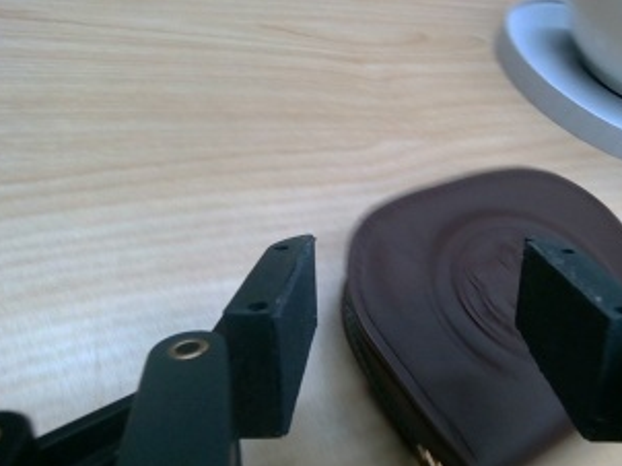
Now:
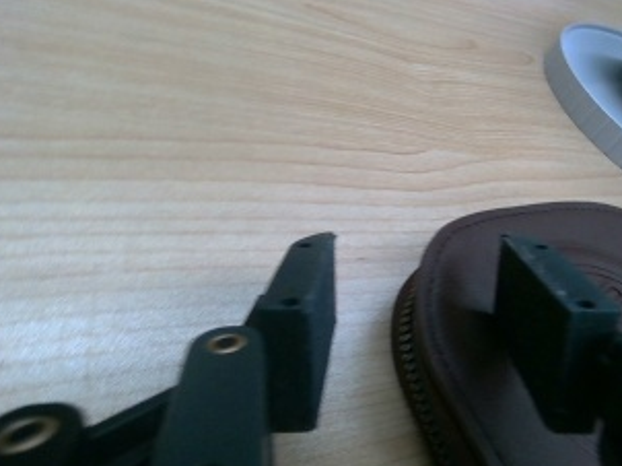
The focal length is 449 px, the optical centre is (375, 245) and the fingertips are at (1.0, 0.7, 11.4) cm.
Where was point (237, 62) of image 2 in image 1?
[201, 89]
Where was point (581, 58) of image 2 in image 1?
[528, 34]
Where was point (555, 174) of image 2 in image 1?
[503, 147]
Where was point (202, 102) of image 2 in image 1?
[173, 129]
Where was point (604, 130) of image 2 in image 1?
[553, 101]
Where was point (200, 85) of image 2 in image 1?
[170, 114]
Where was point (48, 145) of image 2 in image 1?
[47, 184]
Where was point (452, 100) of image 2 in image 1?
[403, 93]
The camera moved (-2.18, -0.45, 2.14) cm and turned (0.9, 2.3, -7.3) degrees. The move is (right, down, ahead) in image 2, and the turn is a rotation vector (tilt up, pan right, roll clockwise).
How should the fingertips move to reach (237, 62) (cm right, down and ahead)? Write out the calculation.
In image 1: (201, 89)
Lens distortion: small
Corrected for the turn = (201, 89) rotated by (-0.9, -2.3, 7.3) degrees = (202, 72)
Parallax in x = 202 - 237 = -35 px
Pixels from centre = 202 - 375 = -173 px
Depth = (focal length * move right - pixels from centre * move ahead) / parallax = (449 * (-2.18) - (-173) * 2.14) / (-35) = (-978.82 - (-370.22)) / (-35) = -608.6 / (-35) = 17.4 cm
Right of the camera = (x - centre x) * depth / focal length = (237 - 375) * 17.4 / 449 = -5.3 cm
Down from the camera = (y - centre y) * depth / focal length = (62 - 245) * 17.4 / 449 = -7.1 cm
From the fingertips = (right, down, depth) - fingertips = (-5.3, -7.1, 17.4) - (1.0, 0.7, 11.4) = (-6.3, -7.8, 6.0) cm
Between the fingers? no
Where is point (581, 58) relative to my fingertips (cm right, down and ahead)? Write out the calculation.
In image 1: (528, 34)
Lens distortion: small
Corrected for the turn = (528, 34) rotated by (-0.9, -2.3, 7.3) degrees = (532, 65)
Parallax in x = 532 - 581 = -49 px
Pixels from centre = 532 - 375 = 157 px
Depth = (focal length * move right - pixels from centre * move ahead) / parallax = (449 * (-2.18) - 157 * 2.14) / (-49) = (-978.82 - 335.98) / (-49) = -1314.8 / (-49) = 26.8 cm
Right of the camera ~ 12.5 cm
Down from the camera ~ -11.3 cm
From the fingertips = (right, down, depth) - fingertips = (12.5, -11.3, 26.8) - (1.0, 0.7, 11.4) = (11.5, -12.0, 15.4) cm
Between the fingers? no
